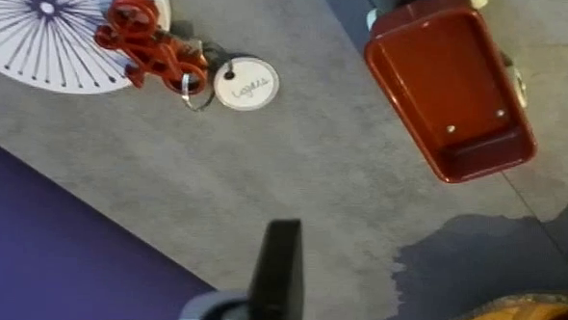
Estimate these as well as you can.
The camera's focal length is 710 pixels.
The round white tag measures 3.1 centimeters across.
